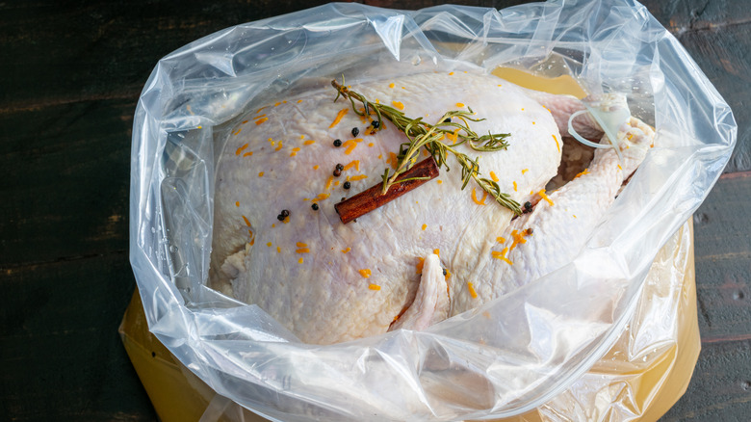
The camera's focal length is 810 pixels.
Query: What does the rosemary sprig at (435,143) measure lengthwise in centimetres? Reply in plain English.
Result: The longest measurement of the rosemary sprig at (435,143) is around 17.3 cm.
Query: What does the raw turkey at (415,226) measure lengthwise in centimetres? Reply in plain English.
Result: The longest measurement of the raw turkey at (415,226) is around 33.8 cm.
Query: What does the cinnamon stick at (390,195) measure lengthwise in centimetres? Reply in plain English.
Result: The longest measurement of the cinnamon stick at (390,195) is around 8.2 cm.
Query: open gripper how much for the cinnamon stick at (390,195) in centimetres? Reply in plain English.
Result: To fit around the cinnamon stick at (390,195), the fingers should spread 1.5 cm.
